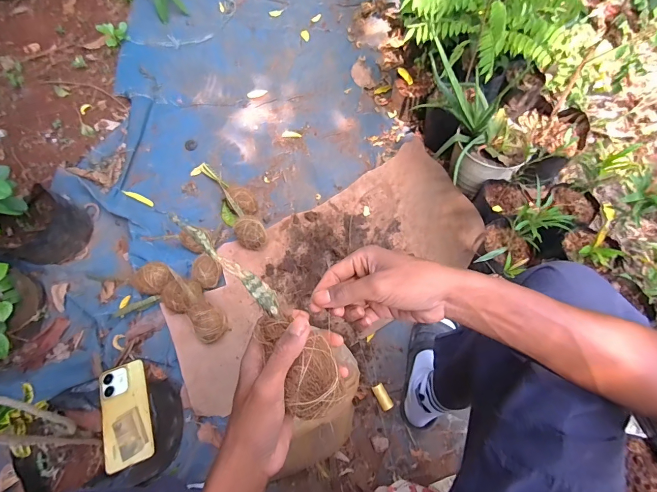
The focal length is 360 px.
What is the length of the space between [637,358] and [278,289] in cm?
69.7

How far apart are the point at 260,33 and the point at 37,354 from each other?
113.9cm

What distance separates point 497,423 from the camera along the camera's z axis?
0.416m

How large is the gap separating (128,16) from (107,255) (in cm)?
82.5

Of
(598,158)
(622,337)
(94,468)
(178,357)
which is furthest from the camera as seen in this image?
(598,158)

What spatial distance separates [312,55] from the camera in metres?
1.253

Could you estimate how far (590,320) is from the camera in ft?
1.039

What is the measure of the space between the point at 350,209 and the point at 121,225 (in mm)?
596

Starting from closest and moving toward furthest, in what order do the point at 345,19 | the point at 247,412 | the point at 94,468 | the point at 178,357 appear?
1. the point at 247,412
2. the point at 94,468
3. the point at 178,357
4. the point at 345,19

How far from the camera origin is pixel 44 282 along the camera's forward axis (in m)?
0.863

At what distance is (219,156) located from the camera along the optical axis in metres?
1.087

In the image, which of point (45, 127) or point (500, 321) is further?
point (45, 127)

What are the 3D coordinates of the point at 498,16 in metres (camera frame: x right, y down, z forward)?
(0.324, -0.438, 0.694)

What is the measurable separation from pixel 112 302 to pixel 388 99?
38.82 inches

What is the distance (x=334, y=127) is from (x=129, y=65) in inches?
25.61

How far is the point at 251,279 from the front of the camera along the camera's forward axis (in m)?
0.311

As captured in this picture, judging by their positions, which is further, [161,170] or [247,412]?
[161,170]

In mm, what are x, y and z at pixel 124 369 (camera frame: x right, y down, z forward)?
(-364, 220, 651)

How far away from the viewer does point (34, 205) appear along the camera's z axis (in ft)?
2.735

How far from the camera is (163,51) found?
1171 mm

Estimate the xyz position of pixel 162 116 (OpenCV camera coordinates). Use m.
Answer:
(-0.497, -0.390, 1.097)

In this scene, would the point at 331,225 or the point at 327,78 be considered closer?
the point at 331,225

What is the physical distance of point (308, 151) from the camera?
3.635ft
